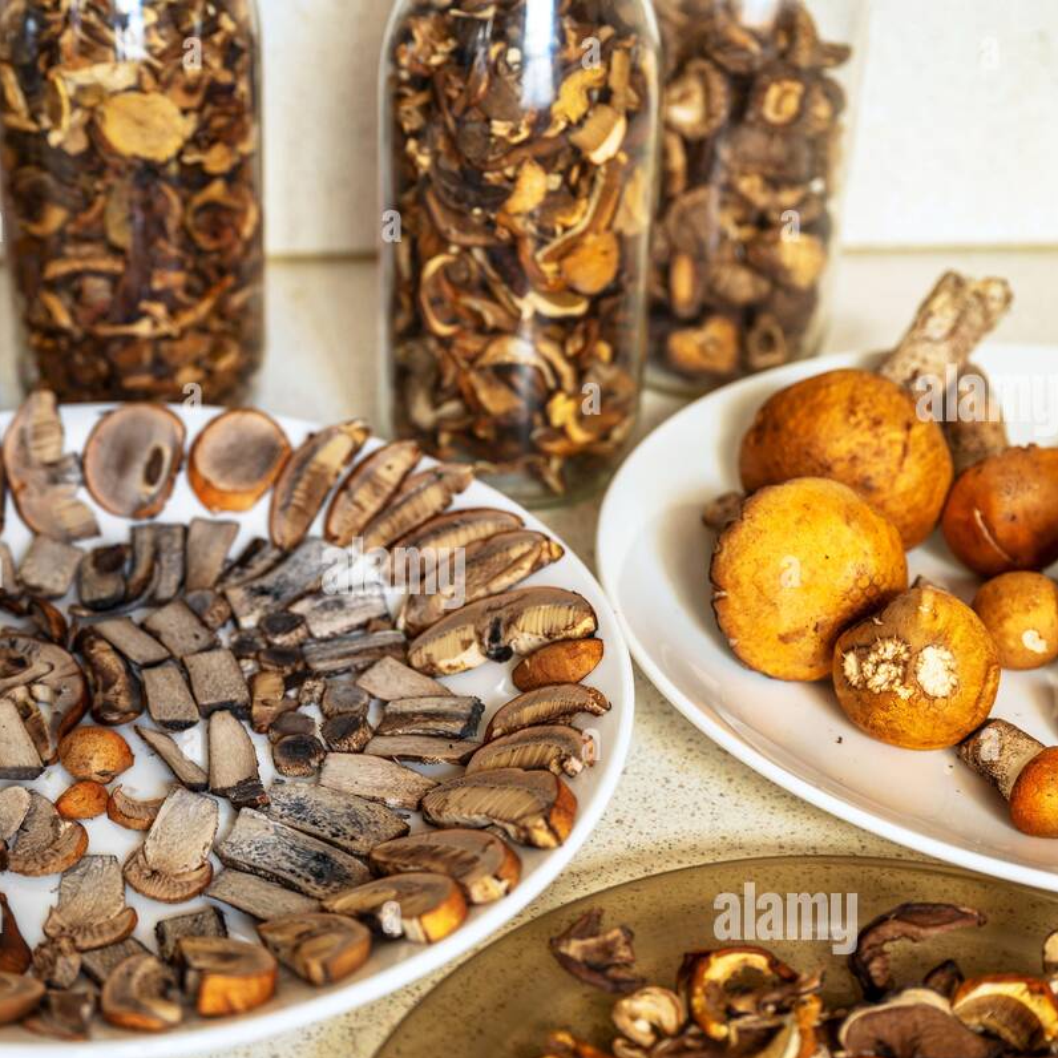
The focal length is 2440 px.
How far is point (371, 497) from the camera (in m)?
0.694
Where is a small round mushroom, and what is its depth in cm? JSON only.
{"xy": [1034, 780], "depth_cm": 60.0}
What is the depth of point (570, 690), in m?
0.611
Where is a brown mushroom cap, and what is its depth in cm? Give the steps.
Location: (853, 447)
Endpoints: (758, 414), (951, 479)
Size in pixels = √((951 − 758)² + (479 − 414)²) = 204 px
Actual size ≈ 5.6 cm
Depth = focal length × actual size / size in pixels = 2440 × 5.6 / 204 = 67.0 cm
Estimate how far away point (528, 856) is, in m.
0.565
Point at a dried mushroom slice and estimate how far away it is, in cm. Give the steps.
Location: (45, 472)
Endpoints: (28, 395), (65, 541)
Size in pixels = √((65 − 28)² + (541 − 395)²) = 151 px
Actual size ≈ 4.4 cm
Depth = focal length × actual size / size in pixels = 2440 × 4.4 / 151 = 71.1 cm
